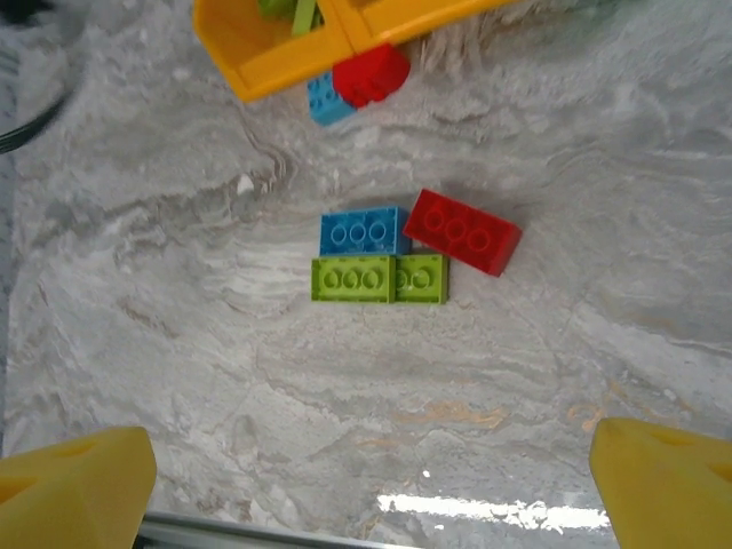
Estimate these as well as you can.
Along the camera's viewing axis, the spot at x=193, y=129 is 18.1 inches out.
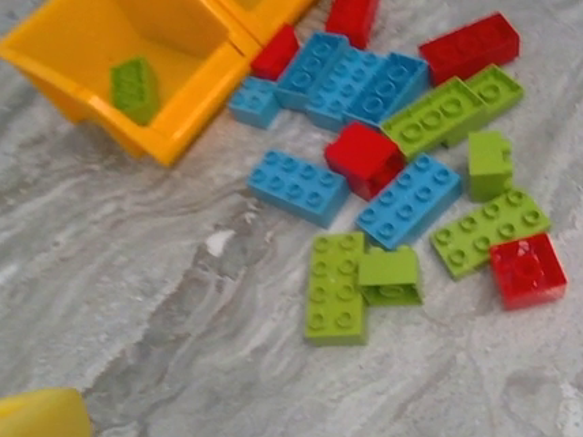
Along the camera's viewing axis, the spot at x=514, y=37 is 13.9 inches out.
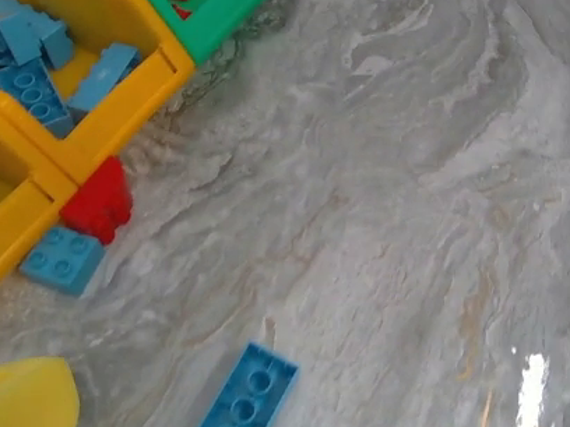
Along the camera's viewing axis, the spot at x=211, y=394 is 12.2 inches out.
